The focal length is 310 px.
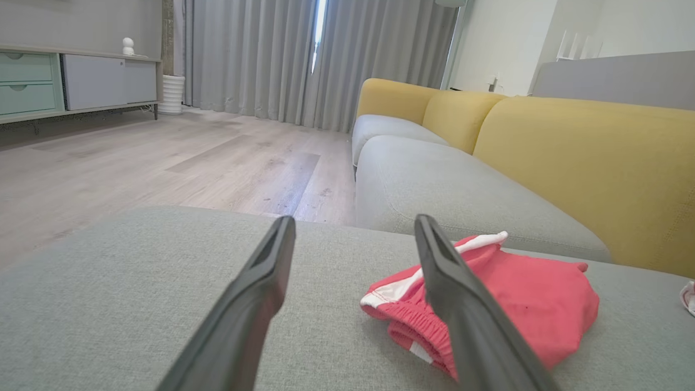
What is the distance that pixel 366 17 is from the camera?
3344mm

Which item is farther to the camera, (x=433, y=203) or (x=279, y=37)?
(x=279, y=37)

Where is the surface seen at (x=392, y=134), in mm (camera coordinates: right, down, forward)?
(253, -342, 1726)

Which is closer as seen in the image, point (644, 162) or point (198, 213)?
point (198, 213)

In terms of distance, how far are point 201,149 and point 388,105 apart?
162.5 centimetres

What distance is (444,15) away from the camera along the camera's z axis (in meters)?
3.33

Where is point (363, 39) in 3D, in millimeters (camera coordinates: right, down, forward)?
(180, -1736, 3418)

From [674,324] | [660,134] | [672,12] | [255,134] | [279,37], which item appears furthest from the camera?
[279,37]

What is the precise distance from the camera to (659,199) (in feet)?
2.12

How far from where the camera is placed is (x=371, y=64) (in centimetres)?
349.8

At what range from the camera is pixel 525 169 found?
1165mm

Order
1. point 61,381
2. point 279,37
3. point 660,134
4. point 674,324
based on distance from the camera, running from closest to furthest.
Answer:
point 61,381, point 674,324, point 660,134, point 279,37

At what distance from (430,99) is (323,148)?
3.431 feet

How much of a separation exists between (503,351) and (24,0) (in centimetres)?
274.5

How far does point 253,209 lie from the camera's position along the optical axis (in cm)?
133.9

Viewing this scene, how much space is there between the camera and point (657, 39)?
1.28 m

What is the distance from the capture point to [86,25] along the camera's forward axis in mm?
2137

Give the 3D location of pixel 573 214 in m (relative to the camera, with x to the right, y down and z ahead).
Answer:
(0.662, 0.057, 0.873)

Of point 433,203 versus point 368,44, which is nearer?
point 433,203

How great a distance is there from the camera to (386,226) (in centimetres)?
68.3

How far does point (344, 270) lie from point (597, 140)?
0.91 meters

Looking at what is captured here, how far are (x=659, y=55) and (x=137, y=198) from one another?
2.03 meters

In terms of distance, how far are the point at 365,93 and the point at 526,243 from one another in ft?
8.07
